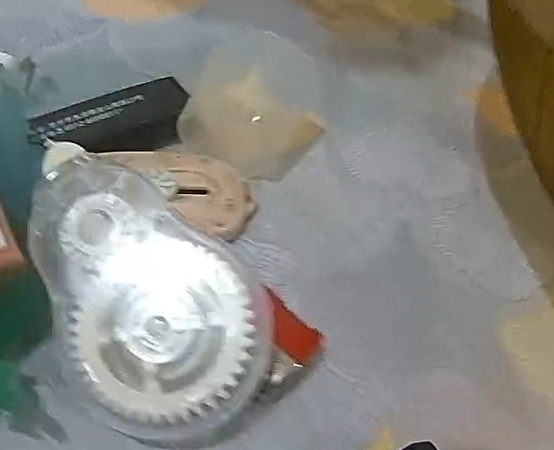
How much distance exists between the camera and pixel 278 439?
11.3cm

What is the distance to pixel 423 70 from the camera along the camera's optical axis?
22.8cm

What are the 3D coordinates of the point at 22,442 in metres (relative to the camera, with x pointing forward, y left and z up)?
(0.099, 0.058, -0.050)

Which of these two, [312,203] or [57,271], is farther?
[312,203]

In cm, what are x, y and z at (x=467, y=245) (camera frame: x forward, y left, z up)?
(16.4, -6.5, -0.5)

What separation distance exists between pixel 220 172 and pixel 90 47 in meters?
0.089

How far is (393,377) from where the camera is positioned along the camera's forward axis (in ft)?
0.423

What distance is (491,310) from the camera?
0.149m

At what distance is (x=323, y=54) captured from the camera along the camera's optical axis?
21.3 cm

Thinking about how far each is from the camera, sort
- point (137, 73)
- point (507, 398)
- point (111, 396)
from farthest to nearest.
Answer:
point (137, 73)
point (507, 398)
point (111, 396)

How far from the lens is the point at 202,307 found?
0.355 feet

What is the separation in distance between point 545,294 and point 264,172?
0.343 feet

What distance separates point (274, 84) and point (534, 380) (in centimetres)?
13.4

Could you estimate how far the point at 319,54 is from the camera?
0.213 metres

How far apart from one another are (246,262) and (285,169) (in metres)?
0.040

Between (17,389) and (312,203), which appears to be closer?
(17,389)

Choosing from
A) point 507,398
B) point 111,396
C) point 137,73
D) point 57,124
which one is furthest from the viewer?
point 137,73

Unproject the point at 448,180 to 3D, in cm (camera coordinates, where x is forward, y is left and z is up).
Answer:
(18.3, -6.4, 1.8)

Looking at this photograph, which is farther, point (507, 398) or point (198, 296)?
point (507, 398)

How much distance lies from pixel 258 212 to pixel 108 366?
0.071m

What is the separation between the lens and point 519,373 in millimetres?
137

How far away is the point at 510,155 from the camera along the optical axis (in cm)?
20.3

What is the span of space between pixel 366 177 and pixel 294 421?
8.9 cm
